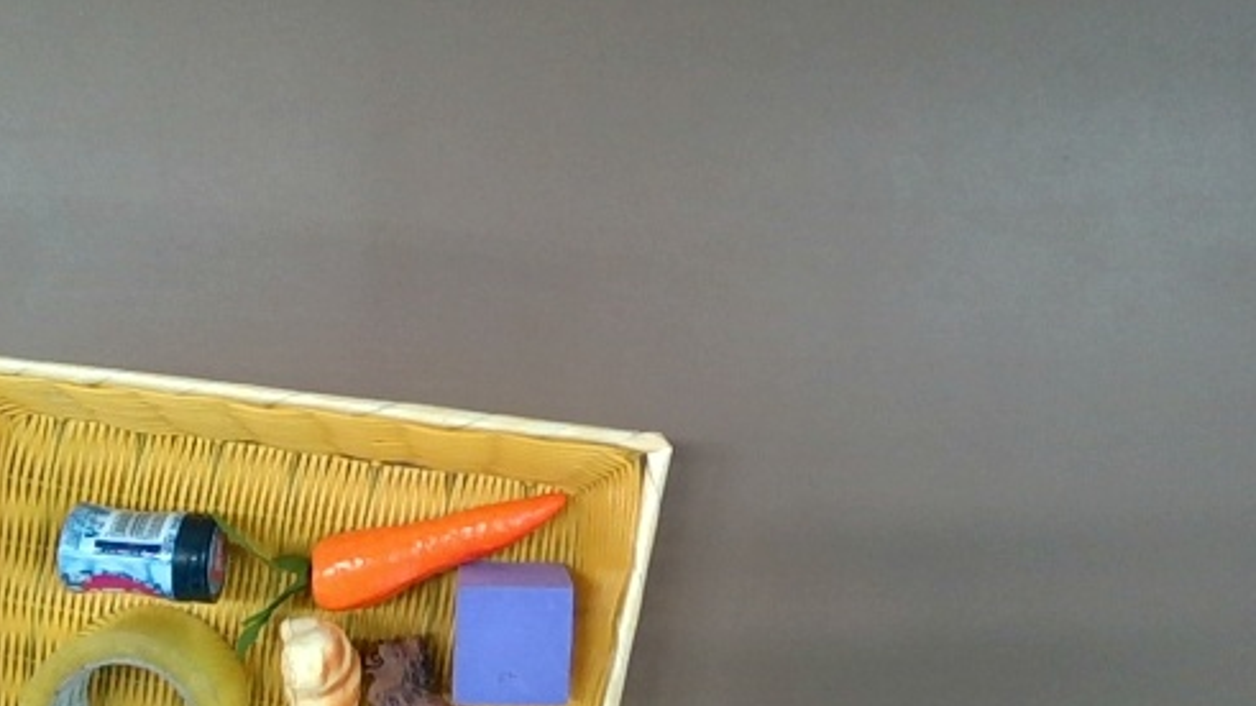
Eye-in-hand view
Input: The carrot at [361, 566] to the purple block at [515, 610], how far (inches)? Just the number.
Output: 3.4
Input: The purple block: how wide (inches)? Just the number.
Output: 2.3
Input: Guess how far the carrot at [361, 566] is from the lens. In inches, please. Just the number.
Output: 20.7
